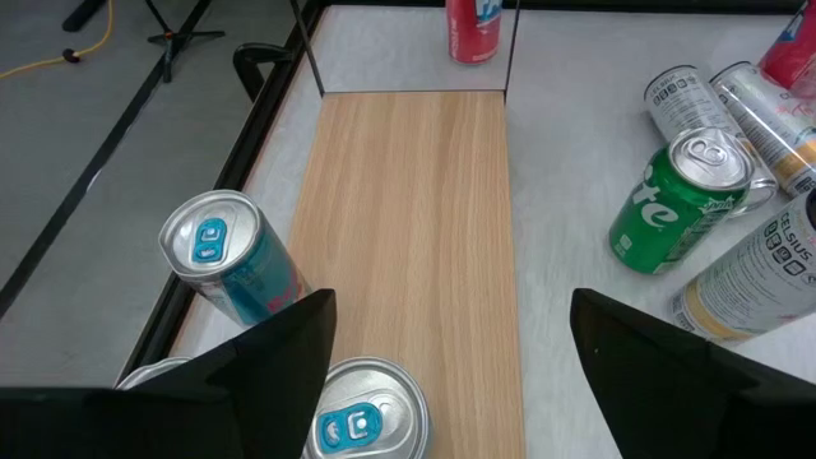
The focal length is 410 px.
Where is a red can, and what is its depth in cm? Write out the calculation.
Pixel: (477, 50)
Opposite edges: (449, 31), (499, 31)
Size in pixels = 499 - 449 = 50 px
True size: about 5.9 cm
Depth = focal length * true size / size in pixels = 410 * 5.9 / 50 = 48.4 cm
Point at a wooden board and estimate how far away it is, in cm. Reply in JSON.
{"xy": [400, 240], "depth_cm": 35.7}
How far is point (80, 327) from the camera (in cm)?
124.6
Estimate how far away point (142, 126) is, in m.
1.658
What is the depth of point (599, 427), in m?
0.309
